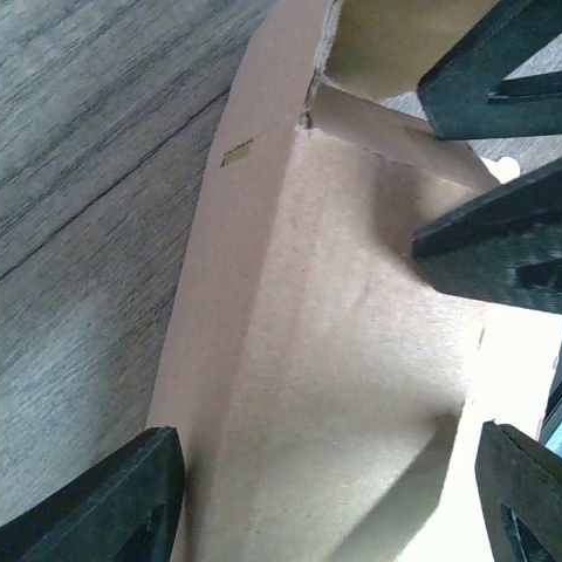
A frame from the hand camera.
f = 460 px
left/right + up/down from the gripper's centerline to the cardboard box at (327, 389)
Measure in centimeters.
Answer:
left by 0.1 and up by 1.8
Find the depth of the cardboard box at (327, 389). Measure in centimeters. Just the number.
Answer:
8.6
